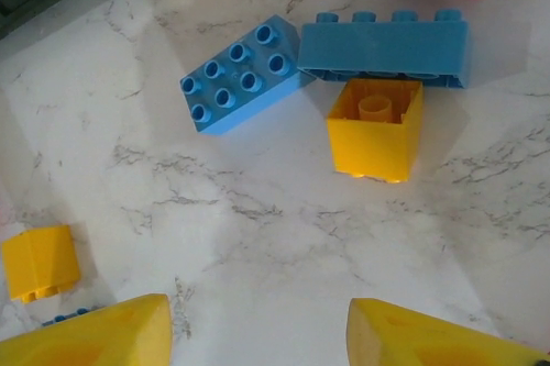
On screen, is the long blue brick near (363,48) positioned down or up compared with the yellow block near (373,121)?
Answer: Up
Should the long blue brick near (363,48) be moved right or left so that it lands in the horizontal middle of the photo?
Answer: Left
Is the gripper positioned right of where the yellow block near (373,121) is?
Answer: No
